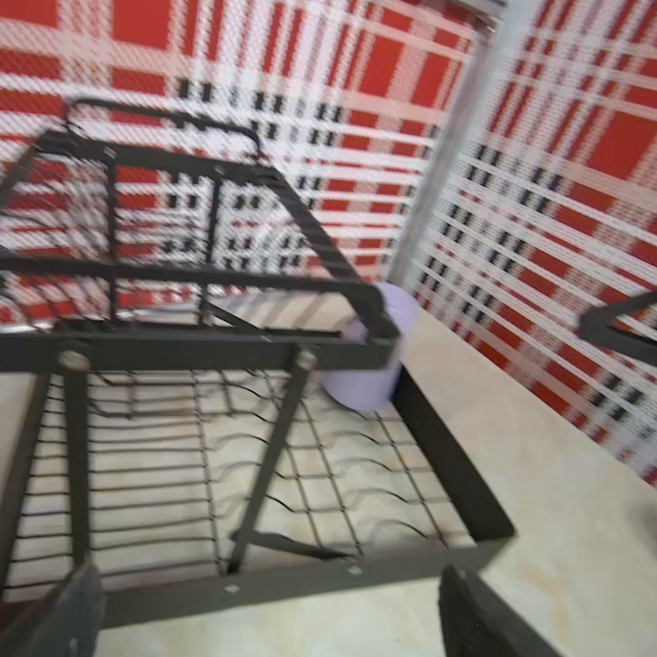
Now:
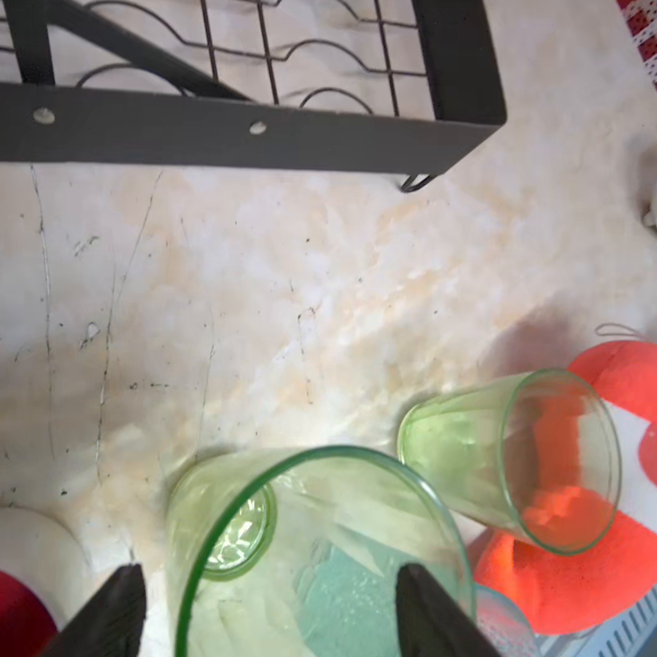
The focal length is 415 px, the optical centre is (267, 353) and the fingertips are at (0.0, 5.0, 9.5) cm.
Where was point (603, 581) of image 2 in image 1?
out of view
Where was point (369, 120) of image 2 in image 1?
[426, 553]
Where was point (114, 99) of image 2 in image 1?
[272, 572]
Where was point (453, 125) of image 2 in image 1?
[484, 544]
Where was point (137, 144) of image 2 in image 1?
[278, 592]
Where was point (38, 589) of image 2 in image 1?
out of view
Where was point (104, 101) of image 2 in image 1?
[267, 574]
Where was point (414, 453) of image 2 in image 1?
out of view
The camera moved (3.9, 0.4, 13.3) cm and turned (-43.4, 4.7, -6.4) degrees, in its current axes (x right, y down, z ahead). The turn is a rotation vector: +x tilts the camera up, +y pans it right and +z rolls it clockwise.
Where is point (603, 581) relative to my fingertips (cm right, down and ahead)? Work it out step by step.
Same point in image 1: out of view, so can't triangulate
Depth by eye ≈ 23.2 cm
Right of the camera ≈ 18.8 cm
Down from the camera ≈ 12.0 cm
From the fingertips = (right, down, depth) - fingertips = (18.8, 12.0, 23.2) - (0.0, 5.0, 9.5) = (18.8, 7.0, 13.7) cm
If I closed now, would that point be between the fingertips? no
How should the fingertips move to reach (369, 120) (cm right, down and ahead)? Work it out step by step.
Same point in image 1: (426, 553)
Lens distortion: small, but non-square pixels can throw off triangulation
Depth by eye ≈ 21.3 cm
Right of the camera ≈ 5.2 cm
Down from the camera ≈ -11.2 cm
From the fingertips = (right, down, depth) - fingertips = (5.2, -11.2, 21.3) - (0.0, 5.0, 9.5) = (5.2, -16.2, 11.8) cm
If I closed now, would that point be between the fingertips? no
